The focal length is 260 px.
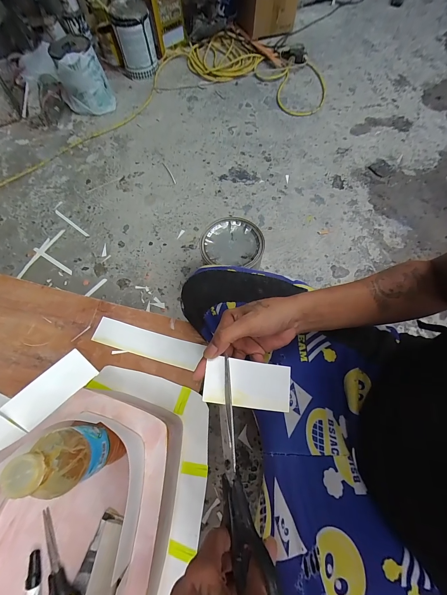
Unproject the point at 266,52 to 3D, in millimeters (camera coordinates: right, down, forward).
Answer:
(210, -1202, 1262)

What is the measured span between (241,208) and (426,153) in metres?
0.78

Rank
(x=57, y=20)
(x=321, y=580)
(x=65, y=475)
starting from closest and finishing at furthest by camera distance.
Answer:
(x=65, y=475) < (x=321, y=580) < (x=57, y=20)

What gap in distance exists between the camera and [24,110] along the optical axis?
114.3cm

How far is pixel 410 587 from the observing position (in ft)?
1.00

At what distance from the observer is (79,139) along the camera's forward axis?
1.11 metres

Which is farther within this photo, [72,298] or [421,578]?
[72,298]

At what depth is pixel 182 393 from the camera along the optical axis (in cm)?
48.5

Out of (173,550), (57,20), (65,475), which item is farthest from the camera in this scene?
(57,20)

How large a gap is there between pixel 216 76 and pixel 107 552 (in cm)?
166.2

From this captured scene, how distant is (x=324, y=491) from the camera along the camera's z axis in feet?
1.11

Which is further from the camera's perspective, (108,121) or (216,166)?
(108,121)

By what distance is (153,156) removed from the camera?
41.77 inches

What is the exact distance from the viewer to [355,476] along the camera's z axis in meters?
0.34

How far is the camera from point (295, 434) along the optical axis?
366 mm

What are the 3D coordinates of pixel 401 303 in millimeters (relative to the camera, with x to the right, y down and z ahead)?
(243, 8, 351)

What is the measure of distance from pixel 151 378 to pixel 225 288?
8.81 inches

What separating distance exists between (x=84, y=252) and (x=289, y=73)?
122.8 cm

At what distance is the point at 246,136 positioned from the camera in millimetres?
1075

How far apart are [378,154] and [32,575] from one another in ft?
4.77

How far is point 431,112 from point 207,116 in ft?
3.17

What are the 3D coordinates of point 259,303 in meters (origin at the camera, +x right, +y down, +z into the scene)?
(0.044, 0.007, 0.319)

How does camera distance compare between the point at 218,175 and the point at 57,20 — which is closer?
the point at 218,175
